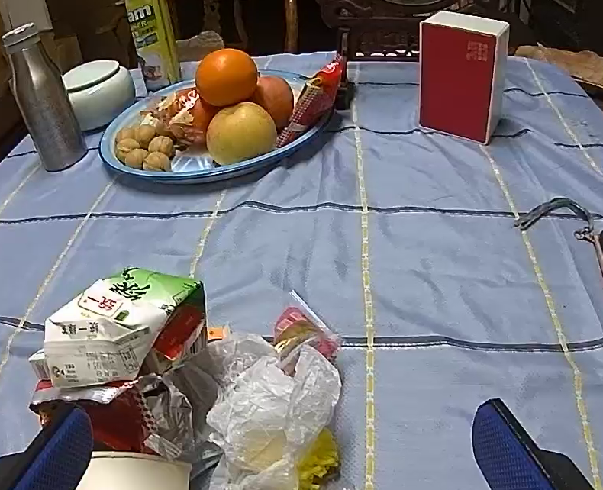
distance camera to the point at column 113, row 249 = 18 in
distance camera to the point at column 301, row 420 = 9 in
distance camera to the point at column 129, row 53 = 81 in
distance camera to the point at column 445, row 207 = 18 in
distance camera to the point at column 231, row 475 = 9 in
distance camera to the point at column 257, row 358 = 11 in
